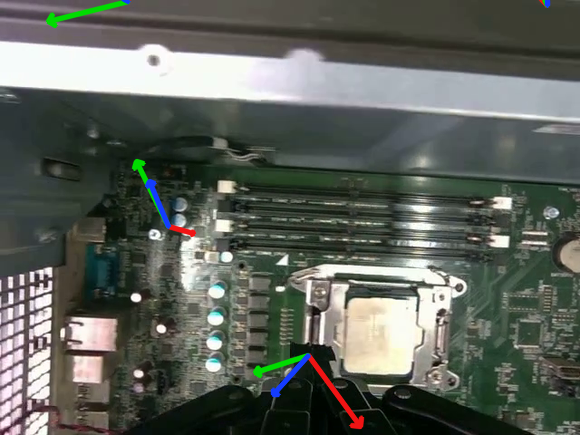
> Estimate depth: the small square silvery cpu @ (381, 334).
0.20 m
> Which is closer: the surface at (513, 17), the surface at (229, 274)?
the surface at (513, 17)
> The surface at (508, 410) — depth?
0.22 m
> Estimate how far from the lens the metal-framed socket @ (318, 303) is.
0.21 m
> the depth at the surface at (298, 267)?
0.21 m
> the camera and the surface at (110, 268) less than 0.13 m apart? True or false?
false
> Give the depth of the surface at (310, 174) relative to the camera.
0.21 m
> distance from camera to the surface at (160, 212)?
0.21 m
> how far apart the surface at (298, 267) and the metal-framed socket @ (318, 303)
0.02 m
